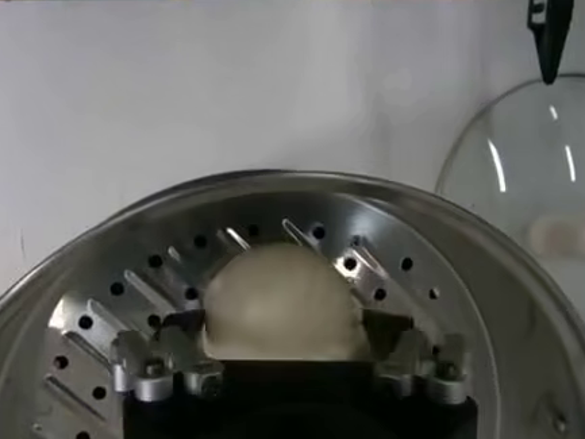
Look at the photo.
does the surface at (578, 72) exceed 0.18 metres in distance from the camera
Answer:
Yes.
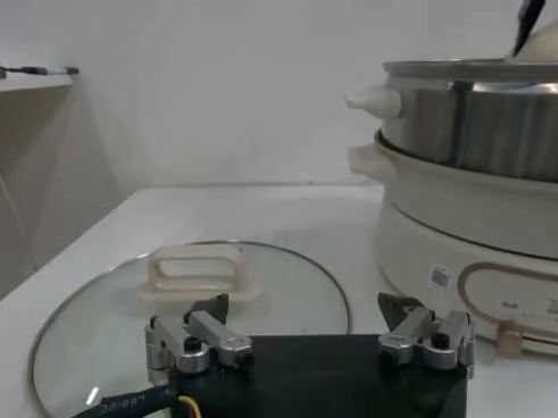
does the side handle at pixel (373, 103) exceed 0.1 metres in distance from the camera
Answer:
Yes.
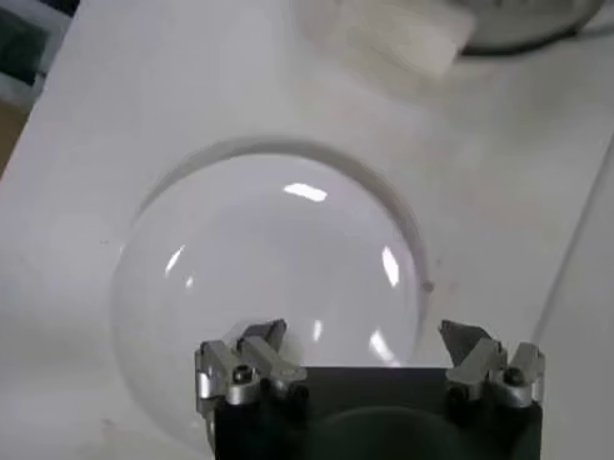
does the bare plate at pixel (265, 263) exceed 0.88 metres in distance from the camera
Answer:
No.
